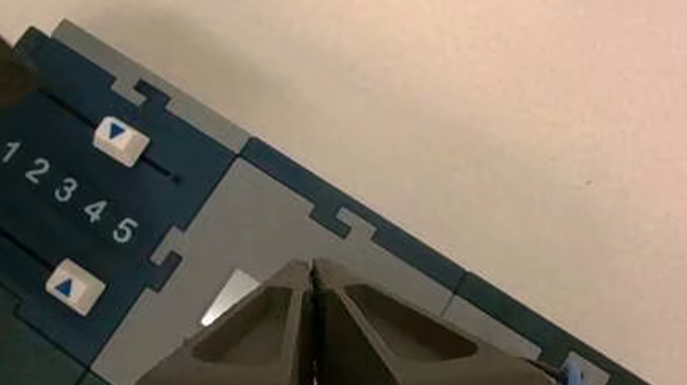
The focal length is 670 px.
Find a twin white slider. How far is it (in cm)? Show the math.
Pixel: (76, 287)
Edges: (53, 272), (96, 302)
Apparent size = √((96 - 53)² + (302 - 272)²) = 52 px
Real size ≈ 1.9 cm
Depth = focal length × real size / apparent size = 670 × 1.9 / 52 = 24.5 cm
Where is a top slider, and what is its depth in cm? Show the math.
Pixel: (119, 138)
Edges: (98, 126), (140, 154)
Apparent size = √((140 - 98)² + (154 - 126)²) = 50 px
Real size ≈ 1.9 cm
Depth = focal length × real size / apparent size = 670 × 1.9 / 50 = 25.5 cm
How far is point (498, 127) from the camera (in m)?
0.354
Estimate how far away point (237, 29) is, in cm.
37.7
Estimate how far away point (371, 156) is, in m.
0.353
